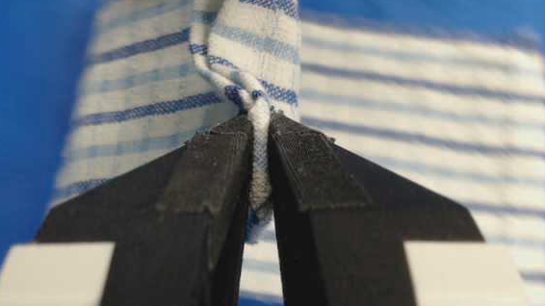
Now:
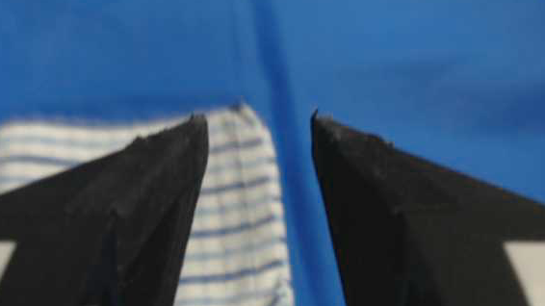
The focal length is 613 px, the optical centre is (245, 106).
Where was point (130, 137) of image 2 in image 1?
[360, 47]
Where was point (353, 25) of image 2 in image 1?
out of view
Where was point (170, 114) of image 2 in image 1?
[413, 24]
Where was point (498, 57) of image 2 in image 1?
out of view
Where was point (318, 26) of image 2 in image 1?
out of view
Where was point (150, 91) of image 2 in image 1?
out of view
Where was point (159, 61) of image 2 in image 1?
out of view
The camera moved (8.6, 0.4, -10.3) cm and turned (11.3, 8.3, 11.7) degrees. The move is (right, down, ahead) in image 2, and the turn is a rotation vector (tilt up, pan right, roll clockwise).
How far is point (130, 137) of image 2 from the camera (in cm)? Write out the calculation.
Same point in image 1: (360, 47)
Lens distortion: small
With the camera's turn undone = (360, 47) rotated by (-11.3, -8.3, -11.7) degrees = (268, 155)
Disparity in x = 268 - 130 = 138 px
Pixels from centre = 268 - 245 = 23 px
Depth = (focal length × move right - pixels from centre × move ahead) / disparity = (613 × 8.6 - 23 × (-10.3)) / 138 = (5271.8 - (-236.9)) / 138 = 5508.7 / 138 = 39.9 cm
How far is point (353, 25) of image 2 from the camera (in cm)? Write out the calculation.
Same point in image 1: out of view, so can't triangulate
Depth ≈ 46.7 cm
